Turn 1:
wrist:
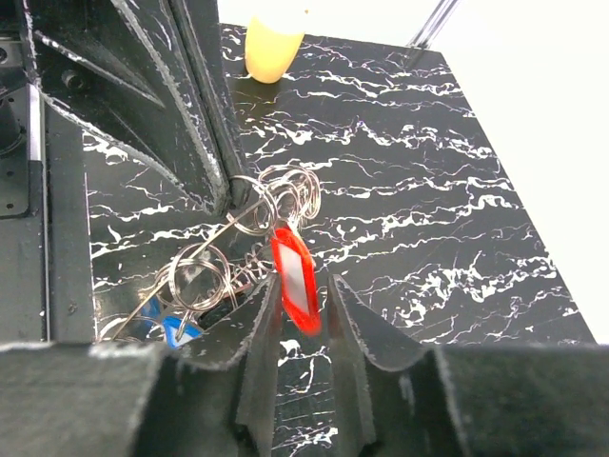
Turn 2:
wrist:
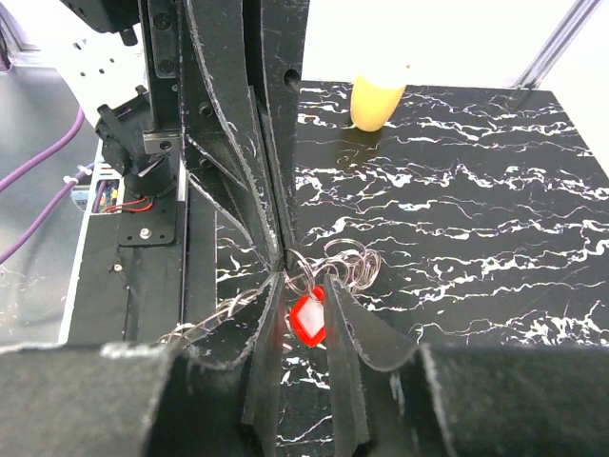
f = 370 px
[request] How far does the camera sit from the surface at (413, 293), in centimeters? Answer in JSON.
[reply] {"value_cm": 50.3}
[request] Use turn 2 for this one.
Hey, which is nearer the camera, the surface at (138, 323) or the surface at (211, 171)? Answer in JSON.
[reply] {"value": "surface at (211, 171)"}
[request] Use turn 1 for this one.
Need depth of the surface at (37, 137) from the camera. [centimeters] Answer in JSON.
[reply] {"value_cm": 42.4}
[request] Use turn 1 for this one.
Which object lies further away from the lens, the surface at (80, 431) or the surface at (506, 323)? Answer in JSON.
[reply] {"value": "surface at (506, 323)"}
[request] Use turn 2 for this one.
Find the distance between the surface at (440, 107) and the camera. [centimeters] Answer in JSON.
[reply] {"value_cm": 71.3}
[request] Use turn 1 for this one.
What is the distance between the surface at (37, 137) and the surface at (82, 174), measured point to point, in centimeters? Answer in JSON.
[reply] {"value_cm": 6.5}
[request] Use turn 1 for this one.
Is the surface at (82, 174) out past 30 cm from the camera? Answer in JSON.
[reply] {"value": true}
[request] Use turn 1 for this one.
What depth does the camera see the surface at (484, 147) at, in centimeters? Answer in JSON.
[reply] {"value_cm": 72.4}
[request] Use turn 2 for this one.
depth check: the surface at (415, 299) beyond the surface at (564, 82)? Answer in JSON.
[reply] {"value": false}
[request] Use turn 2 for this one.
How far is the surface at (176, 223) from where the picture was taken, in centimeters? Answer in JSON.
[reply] {"value_cm": 50.3}
